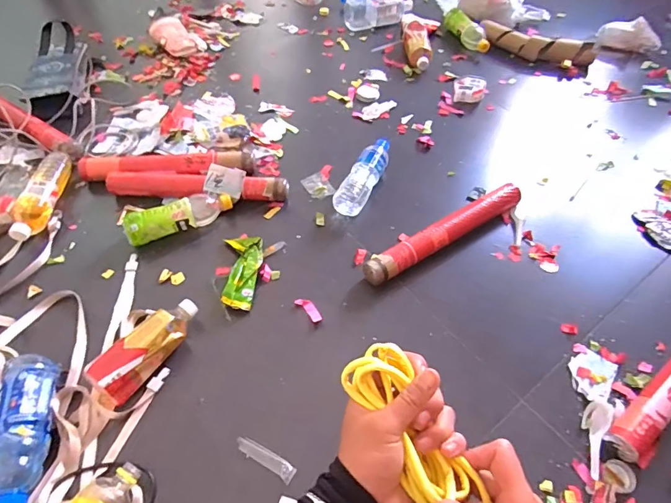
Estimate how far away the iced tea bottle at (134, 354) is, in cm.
69.0
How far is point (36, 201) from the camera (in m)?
0.883
